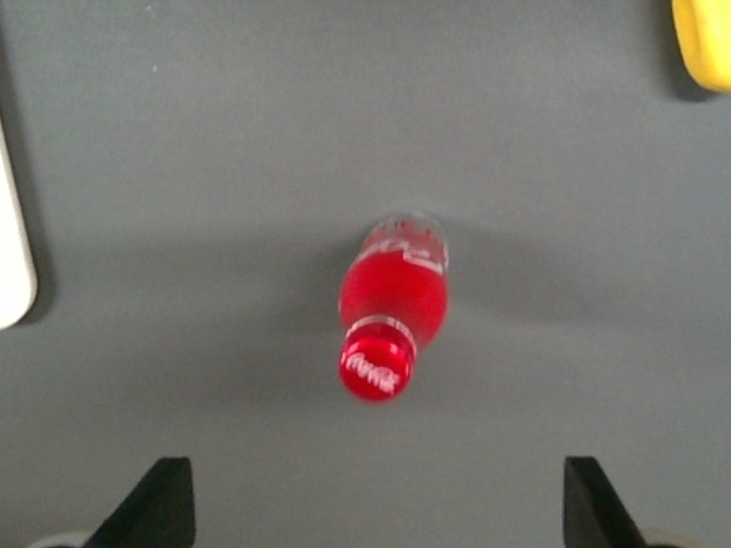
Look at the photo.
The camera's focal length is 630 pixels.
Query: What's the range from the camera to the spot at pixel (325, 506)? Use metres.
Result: 0.466 metres.
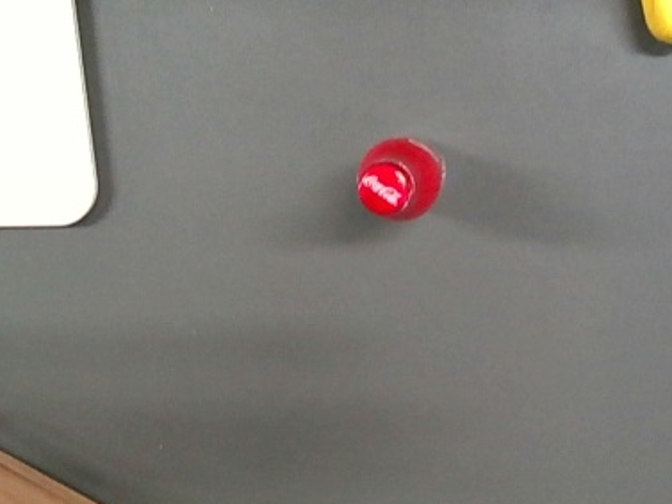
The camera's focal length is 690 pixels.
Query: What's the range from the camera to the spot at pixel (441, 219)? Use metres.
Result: 0.533 metres.
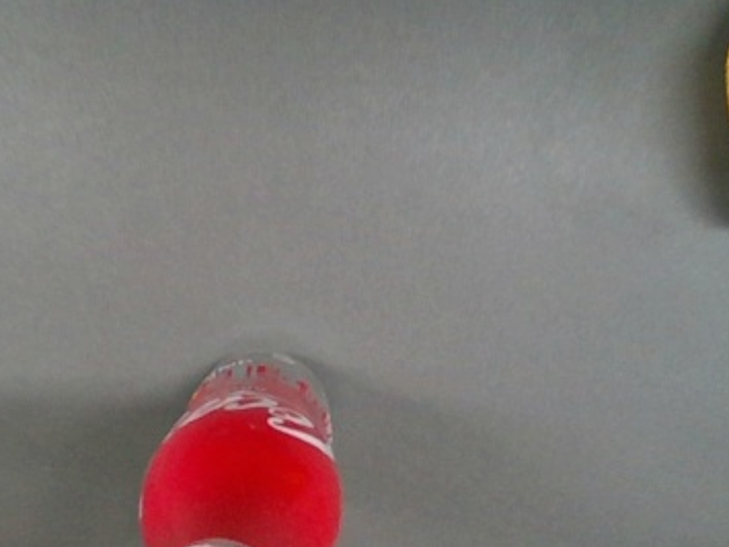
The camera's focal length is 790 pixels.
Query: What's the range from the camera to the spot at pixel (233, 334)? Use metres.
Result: 0.309 metres.
